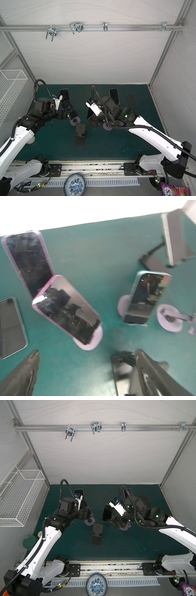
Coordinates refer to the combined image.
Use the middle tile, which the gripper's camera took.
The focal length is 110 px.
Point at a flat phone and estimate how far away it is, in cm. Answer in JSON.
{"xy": [7, 327], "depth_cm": 30.6}
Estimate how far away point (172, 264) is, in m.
0.343
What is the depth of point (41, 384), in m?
0.267
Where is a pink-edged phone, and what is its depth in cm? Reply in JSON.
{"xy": [66, 310], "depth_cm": 21.2}
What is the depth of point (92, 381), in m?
0.277
